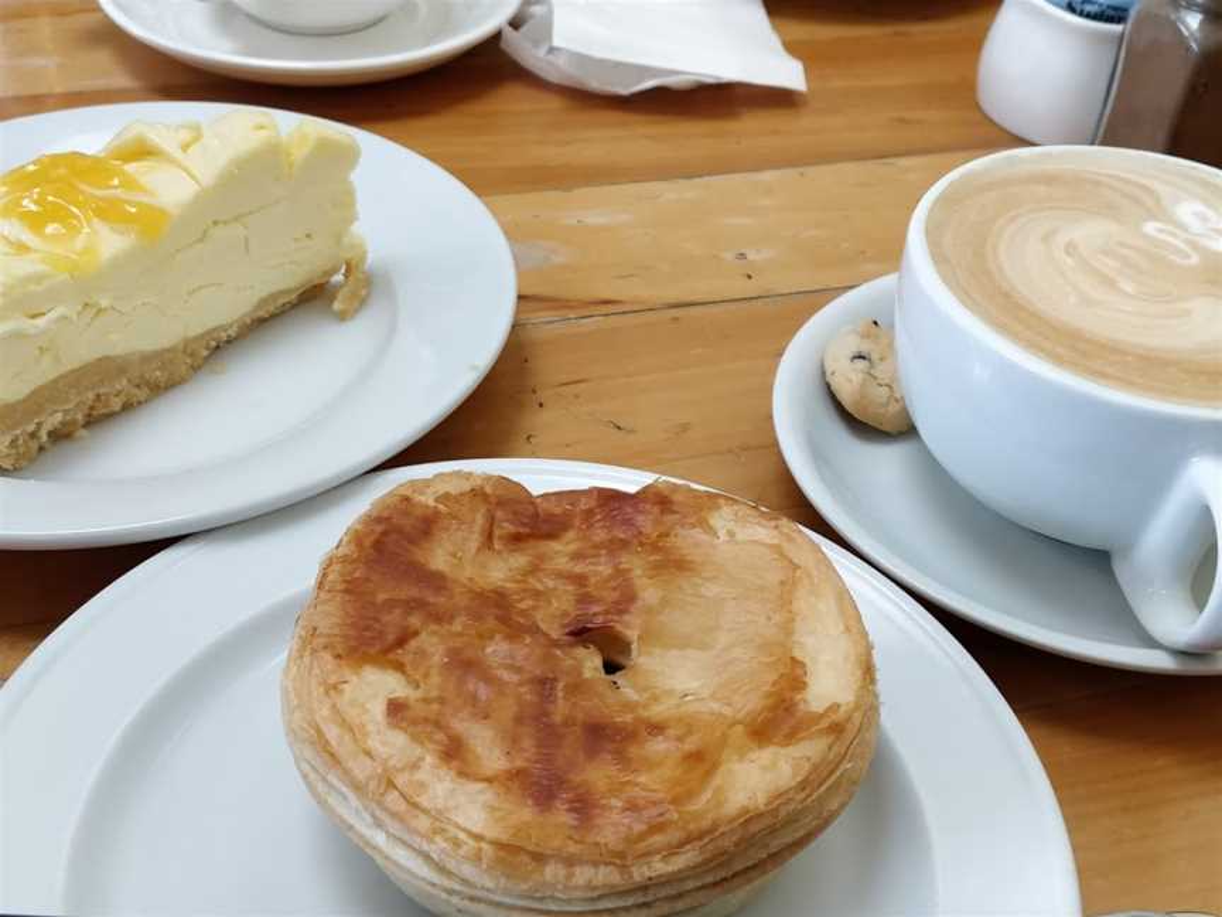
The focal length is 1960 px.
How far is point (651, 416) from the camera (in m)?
0.502
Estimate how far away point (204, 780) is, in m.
0.393
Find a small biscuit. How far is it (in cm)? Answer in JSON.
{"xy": [867, 377], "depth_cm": 48.3}
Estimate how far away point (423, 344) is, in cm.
49.8
